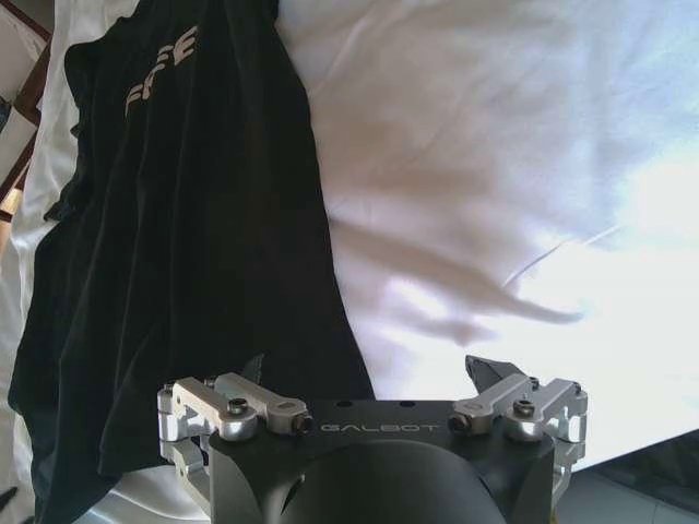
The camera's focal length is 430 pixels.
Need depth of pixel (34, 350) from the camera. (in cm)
Depth: 45.3 cm.

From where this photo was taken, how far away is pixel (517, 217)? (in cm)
The camera is 21.6 cm from pixel (517, 217).

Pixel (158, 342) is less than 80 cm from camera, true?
Yes.

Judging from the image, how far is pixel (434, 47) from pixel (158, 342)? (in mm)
Looks like 275 mm.

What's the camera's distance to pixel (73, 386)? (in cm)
37.0 cm or so.

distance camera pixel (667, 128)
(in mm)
Approximately 187 mm.

